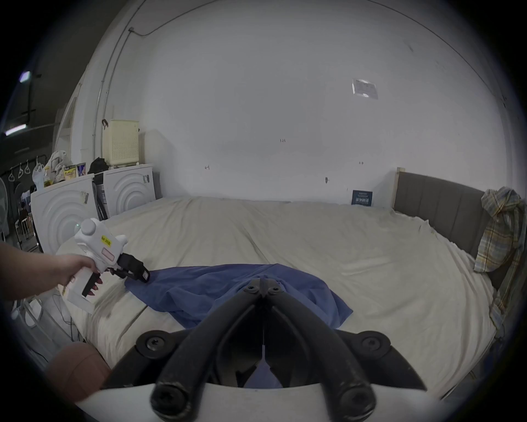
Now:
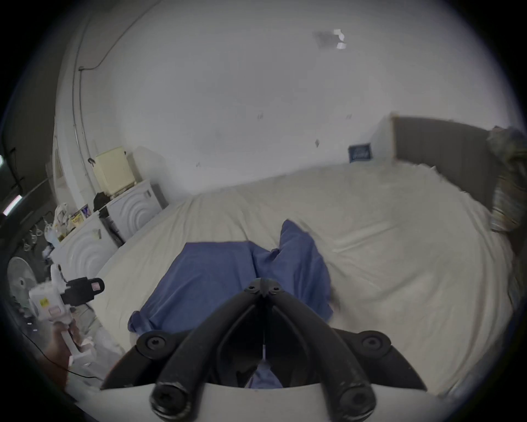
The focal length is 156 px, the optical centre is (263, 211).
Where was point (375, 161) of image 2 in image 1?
[375, 208]
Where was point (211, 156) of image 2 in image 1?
[223, 163]
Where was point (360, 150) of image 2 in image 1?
[362, 195]
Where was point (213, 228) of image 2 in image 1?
[216, 231]
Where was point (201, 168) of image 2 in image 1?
[209, 172]
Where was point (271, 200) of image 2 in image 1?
[277, 219]
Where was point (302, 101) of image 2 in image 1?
[323, 138]
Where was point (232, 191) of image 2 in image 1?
[235, 203]
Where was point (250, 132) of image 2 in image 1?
[267, 152]
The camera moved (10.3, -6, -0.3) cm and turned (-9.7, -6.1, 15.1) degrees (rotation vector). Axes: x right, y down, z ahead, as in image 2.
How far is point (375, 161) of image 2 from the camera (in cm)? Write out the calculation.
Match in image 1: (375, 208)
Lens distortion: too large to triangulate
Estimated depth ≈ 79.0 cm
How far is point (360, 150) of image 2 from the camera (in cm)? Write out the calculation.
Match in image 1: (362, 195)
Lens distortion: too large to triangulate
Estimated depth ≈ 92.5 cm
